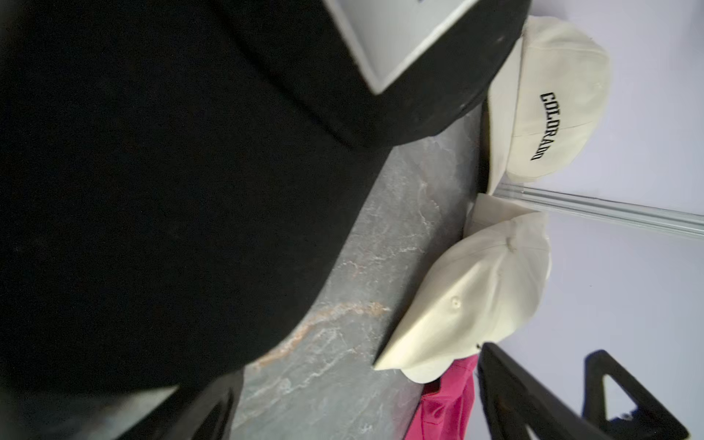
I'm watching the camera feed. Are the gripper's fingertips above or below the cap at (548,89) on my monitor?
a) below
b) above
a)
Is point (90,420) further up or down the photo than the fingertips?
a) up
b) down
b)
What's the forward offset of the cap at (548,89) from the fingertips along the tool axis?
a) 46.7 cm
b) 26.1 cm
b)
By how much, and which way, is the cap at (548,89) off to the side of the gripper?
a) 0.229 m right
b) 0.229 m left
a)
